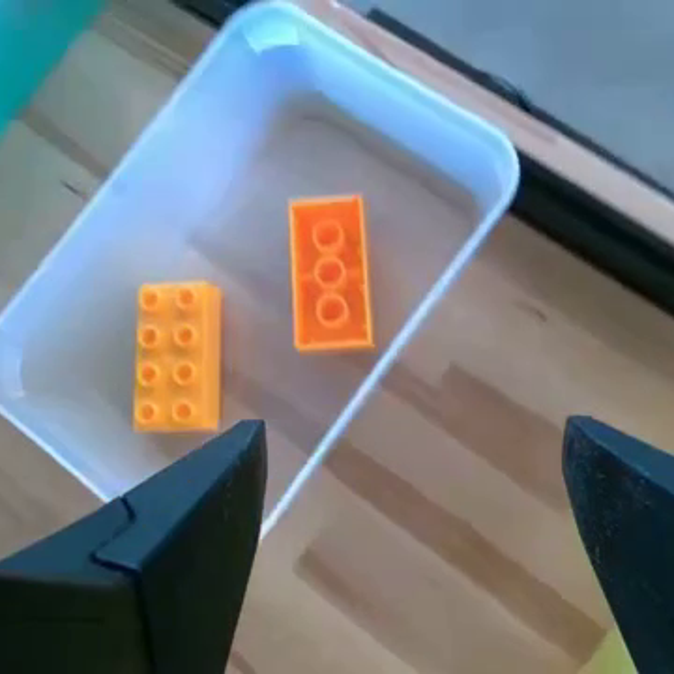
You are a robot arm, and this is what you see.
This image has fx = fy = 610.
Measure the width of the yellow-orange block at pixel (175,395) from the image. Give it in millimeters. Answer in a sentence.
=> The estimated width of the yellow-orange block at pixel (175,395) is 35 millimeters.
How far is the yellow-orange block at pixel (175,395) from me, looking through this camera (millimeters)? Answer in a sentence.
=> The yellow-orange block at pixel (175,395) is at a depth of 257 millimeters.
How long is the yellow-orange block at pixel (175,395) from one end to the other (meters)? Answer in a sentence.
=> The real-world length of the yellow-orange block at pixel (175,395) comes to approximately 0.062 meters.
